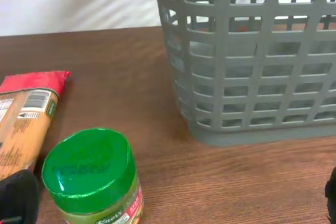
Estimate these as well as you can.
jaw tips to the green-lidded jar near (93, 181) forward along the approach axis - 6.4 centimetres
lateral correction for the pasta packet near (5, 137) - left
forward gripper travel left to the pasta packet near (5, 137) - 16.2 centimetres
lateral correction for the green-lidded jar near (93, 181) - 7.4 centimetres left
